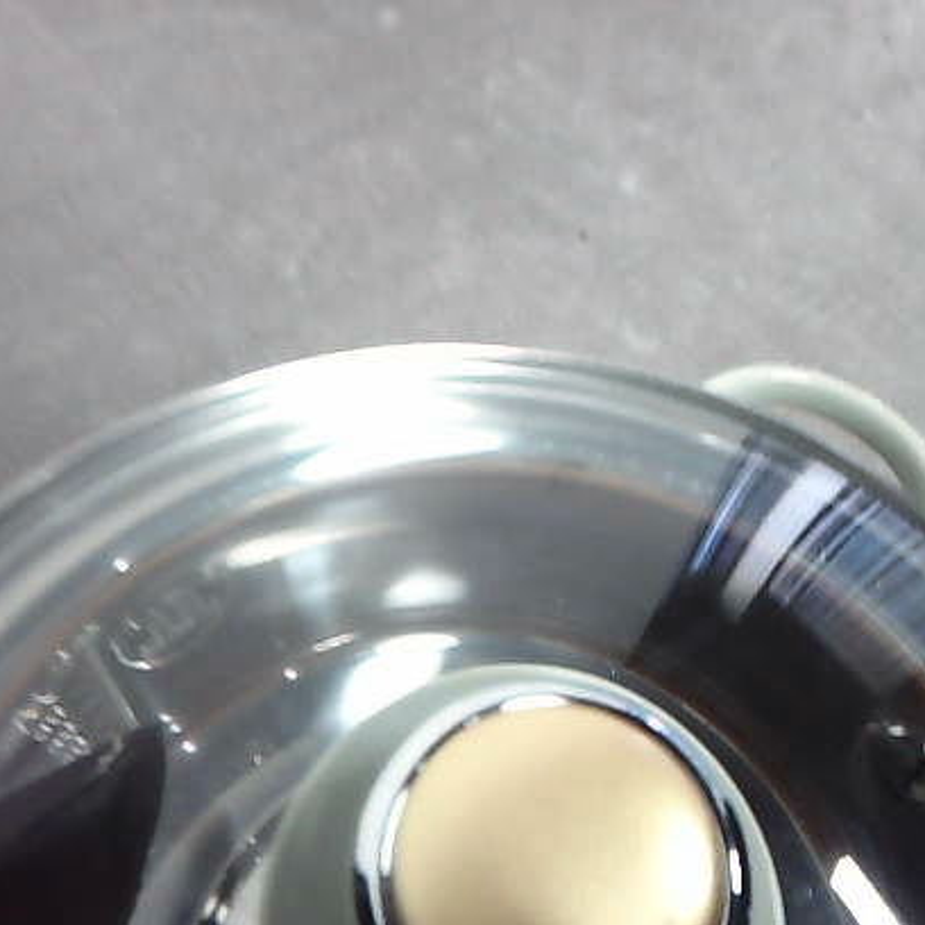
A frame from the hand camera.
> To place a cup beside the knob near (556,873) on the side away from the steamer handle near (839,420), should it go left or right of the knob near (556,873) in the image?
left
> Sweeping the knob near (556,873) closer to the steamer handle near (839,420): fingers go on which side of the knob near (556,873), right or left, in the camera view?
left
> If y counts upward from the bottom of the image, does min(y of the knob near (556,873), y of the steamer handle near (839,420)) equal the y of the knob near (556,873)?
yes
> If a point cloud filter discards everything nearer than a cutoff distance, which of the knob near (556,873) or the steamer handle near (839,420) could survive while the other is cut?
the steamer handle
